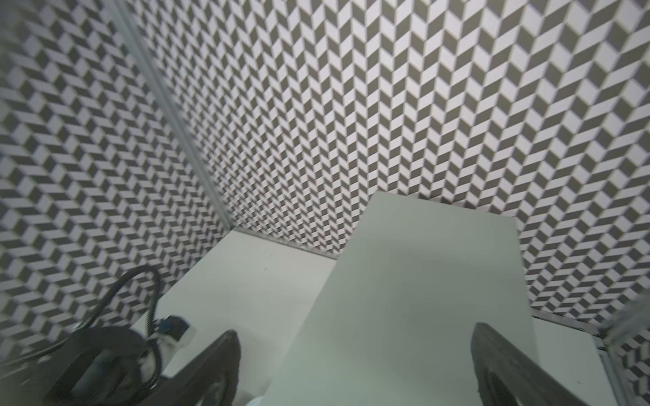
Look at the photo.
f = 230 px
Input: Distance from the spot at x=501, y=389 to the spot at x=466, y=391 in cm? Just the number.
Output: 13.7
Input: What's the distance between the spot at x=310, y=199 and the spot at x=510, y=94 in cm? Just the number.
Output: 49.4
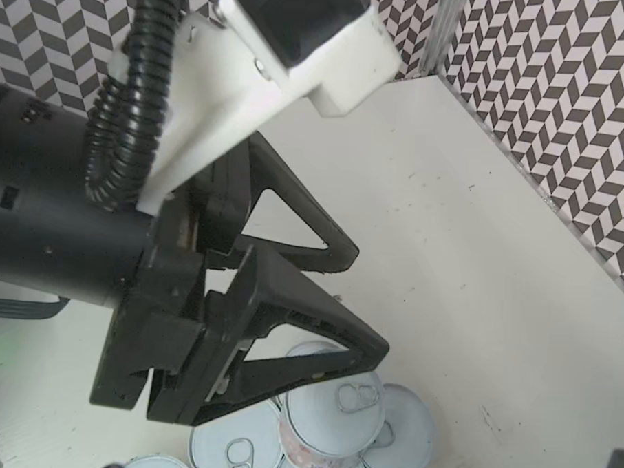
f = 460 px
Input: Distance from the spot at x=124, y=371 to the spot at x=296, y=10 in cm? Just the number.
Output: 12.0
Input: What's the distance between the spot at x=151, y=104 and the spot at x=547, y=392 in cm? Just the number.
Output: 50.5
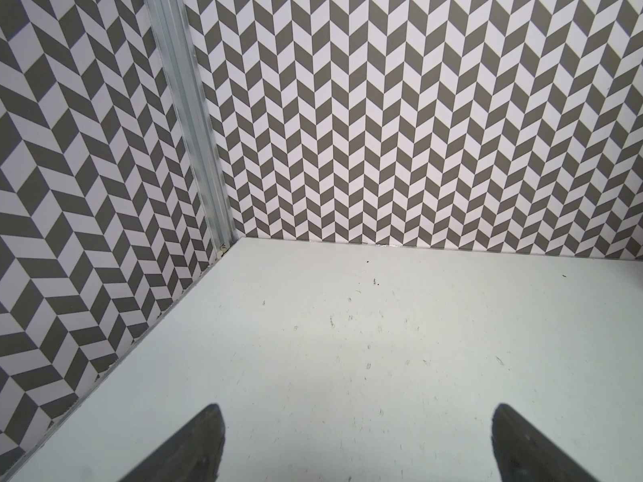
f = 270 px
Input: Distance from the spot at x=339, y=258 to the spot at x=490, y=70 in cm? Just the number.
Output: 33.6
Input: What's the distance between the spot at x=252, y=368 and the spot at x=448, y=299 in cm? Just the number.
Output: 24.5
